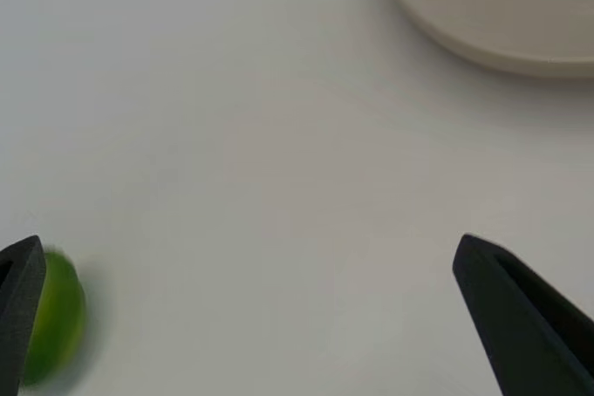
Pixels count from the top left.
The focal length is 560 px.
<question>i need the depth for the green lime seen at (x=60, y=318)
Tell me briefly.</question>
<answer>The green lime seen at (x=60, y=318) sits about 319 millimetres away.</answer>
